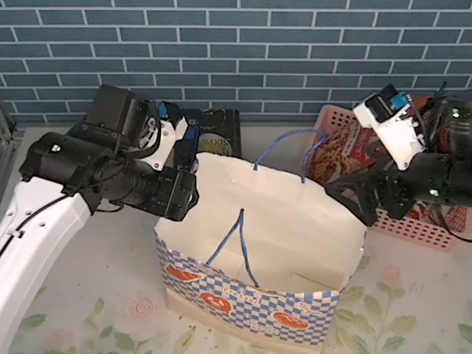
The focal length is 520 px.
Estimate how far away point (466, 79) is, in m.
1.18
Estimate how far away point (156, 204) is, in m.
0.68
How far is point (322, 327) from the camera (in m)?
0.75
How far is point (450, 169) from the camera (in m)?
0.56
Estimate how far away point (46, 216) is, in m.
0.48
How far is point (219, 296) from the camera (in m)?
0.77
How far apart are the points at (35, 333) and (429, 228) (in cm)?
74.1
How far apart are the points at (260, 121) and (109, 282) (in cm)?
52.8
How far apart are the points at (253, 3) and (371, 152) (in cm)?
46.7
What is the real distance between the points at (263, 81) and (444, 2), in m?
0.40
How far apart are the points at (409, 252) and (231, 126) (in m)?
0.48
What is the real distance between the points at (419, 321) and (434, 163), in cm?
45.9
